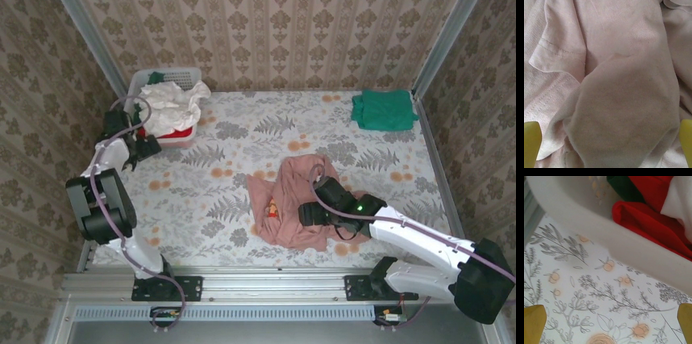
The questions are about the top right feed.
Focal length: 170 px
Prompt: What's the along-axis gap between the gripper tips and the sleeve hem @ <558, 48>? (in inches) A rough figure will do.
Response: 3 in.

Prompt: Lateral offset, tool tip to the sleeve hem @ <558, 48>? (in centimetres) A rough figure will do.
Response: 4 cm to the left.

